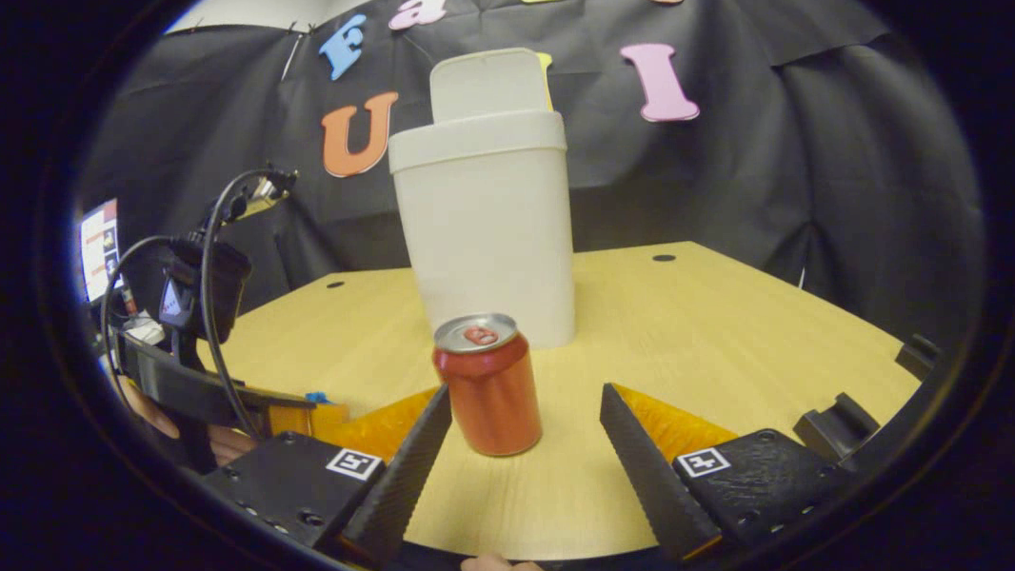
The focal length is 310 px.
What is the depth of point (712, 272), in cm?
50.4
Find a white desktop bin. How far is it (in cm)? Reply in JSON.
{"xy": [475, 166], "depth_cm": 28.8}
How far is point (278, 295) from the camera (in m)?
0.838
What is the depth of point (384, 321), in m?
0.461
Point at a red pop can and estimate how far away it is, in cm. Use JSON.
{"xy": [480, 356], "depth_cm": 15.6}
